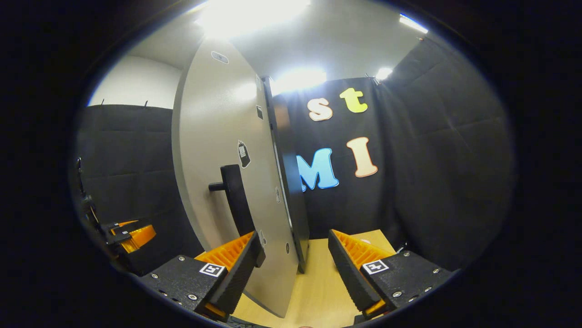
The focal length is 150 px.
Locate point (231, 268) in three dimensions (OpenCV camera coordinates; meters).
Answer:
(-0.042, 0.080, 0.072)

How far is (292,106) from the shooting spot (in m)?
1.18

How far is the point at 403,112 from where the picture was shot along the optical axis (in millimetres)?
729

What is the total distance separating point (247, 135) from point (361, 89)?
1.27 metres

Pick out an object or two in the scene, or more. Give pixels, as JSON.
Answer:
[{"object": "dark handle", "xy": [236, 200]}]

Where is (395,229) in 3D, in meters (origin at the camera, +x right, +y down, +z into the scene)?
(0.767, 0.520, 0.774)

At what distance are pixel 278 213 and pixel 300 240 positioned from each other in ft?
0.62

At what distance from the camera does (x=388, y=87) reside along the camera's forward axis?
821 mm

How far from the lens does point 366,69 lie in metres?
0.96

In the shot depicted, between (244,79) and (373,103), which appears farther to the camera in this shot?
(373,103)

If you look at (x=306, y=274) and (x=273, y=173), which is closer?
(x=273, y=173)

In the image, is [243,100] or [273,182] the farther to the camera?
[273,182]

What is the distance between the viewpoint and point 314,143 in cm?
104.3

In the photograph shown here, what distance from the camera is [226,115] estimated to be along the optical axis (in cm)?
20.8

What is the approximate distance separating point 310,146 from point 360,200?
1.825 feet

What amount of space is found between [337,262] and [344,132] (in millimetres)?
1042

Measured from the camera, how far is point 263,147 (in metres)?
0.36

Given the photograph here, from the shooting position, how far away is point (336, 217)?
907 millimetres
